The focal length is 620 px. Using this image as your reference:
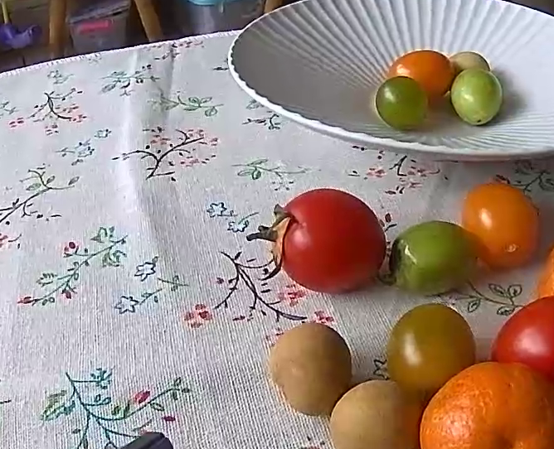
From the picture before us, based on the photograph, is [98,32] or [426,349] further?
[98,32]

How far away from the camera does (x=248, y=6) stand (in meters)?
1.231

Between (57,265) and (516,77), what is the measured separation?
262 mm

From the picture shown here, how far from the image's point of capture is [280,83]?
30.5 cm

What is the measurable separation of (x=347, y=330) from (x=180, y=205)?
102 millimetres

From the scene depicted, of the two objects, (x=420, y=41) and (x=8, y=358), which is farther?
(x=420, y=41)

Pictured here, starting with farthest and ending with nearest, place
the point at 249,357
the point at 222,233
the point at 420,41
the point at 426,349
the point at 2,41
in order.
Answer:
the point at 2,41
the point at 420,41
the point at 222,233
the point at 249,357
the point at 426,349

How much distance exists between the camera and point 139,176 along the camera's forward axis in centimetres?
29.2

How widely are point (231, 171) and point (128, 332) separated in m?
0.102

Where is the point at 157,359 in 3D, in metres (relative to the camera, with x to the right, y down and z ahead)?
(-0.041, 0.045, 0.205)

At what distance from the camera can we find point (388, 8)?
37.6 cm

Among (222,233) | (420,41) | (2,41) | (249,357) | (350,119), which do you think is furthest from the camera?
(2,41)

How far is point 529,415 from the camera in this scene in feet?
0.455

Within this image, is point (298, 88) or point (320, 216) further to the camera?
point (298, 88)

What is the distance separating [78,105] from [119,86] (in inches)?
1.15

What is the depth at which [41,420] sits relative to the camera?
187 millimetres

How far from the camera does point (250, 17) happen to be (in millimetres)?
1244

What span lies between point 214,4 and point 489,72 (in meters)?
0.983

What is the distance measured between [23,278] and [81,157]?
0.091 meters

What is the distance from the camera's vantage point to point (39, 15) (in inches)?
46.38

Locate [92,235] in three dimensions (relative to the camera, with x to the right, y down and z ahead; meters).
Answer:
(-0.081, 0.003, 0.262)

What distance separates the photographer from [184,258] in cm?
24.6

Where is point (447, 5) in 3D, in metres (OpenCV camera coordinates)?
(0.106, -0.145, 0.374)
